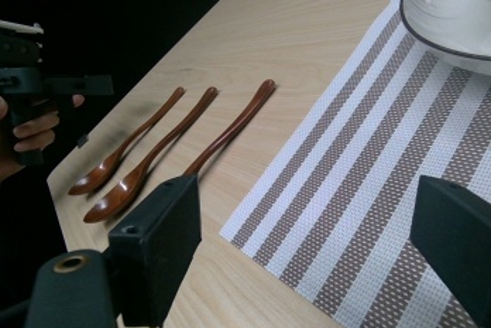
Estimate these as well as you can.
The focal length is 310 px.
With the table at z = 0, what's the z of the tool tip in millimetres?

46

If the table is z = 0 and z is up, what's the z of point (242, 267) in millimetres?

0

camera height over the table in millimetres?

124

